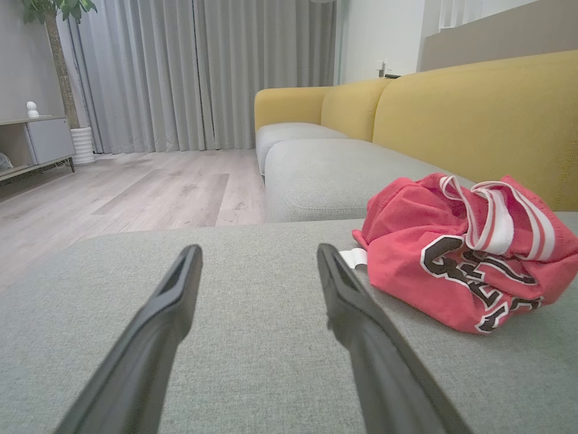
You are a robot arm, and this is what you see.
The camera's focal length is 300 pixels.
Between pixel (x=511, y=131) and the curtains seen at (x=197, y=73), which is further from where the shot was taken? The curtains seen at (x=197, y=73) sits farther back.
Between pixel (x=496, y=119) and pixel (x=539, y=174), which is further from where the shot was taken? Pixel (x=496, y=119) sits farther back.
Between pixel (x=38, y=246) and pixel (x=171, y=107), which is further from where the shot was taken? Pixel (x=171, y=107) sits farther back.
Between pixel (x=340, y=29) and pixel (x=320, y=343), which is further from where the shot was taken? Pixel (x=340, y=29) sits farther back.
Give the 3D distance separating the curtains seen at (x=197, y=73) and pixel (x=171, y=107). (Unit: cm) A rough figure will do. I'd say 51 cm.
I'd like to know the distance between pixel (x=340, y=29) and pixel (x=511, y=131). (Unit: cm) A rough figure will do. Somewhere around 303 cm.
